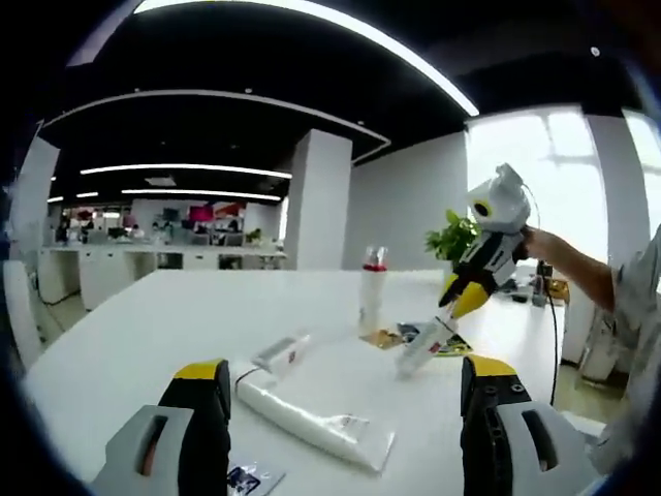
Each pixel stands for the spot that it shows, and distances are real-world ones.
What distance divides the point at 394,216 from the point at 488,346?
306.7 cm

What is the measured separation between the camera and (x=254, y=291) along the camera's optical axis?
0.642m

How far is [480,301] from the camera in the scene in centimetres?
22.4

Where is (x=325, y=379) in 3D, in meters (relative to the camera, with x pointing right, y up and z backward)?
(-0.019, -0.144, -0.238)

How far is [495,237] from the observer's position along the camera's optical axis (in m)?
0.235

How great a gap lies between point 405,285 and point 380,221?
2.654 meters

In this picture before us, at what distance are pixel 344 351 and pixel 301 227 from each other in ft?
8.911

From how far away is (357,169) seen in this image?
400.8 centimetres

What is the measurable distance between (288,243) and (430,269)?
2017mm

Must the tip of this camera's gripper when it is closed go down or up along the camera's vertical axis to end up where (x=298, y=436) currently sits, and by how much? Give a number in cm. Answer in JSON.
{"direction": "down", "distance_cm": 10.0}

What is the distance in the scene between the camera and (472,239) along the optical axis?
2.975 ft

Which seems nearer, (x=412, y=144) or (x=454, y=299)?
(x=454, y=299)

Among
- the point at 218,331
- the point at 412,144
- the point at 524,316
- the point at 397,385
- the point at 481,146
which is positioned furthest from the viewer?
the point at 412,144

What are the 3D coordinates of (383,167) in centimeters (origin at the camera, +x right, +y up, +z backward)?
(71.5, 156.4, -341.7)

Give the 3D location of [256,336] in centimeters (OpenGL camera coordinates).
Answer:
(-14.6, -13.0, -34.3)

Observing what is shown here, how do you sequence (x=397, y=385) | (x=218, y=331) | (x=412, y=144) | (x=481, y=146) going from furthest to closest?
(x=412, y=144)
(x=481, y=146)
(x=218, y=331)
(x=397, y=385)

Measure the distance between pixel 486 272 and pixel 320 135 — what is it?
10.506 ft

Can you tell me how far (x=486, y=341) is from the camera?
34.7 centimetres

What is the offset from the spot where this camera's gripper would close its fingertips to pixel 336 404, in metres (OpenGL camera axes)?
(-0.003, -0.092, -0.060)

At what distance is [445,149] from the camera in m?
2.429

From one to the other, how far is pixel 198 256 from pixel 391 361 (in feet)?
7.565

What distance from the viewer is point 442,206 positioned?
2.522m

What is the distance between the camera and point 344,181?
3.147 m

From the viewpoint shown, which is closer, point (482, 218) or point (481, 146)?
point (482, 218)

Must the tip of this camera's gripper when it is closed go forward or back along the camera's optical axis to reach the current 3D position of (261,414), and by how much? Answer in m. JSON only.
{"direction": "forward", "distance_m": 0.038}

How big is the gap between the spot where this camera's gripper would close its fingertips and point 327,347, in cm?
22.9

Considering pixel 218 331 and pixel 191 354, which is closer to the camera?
pixel 191 354
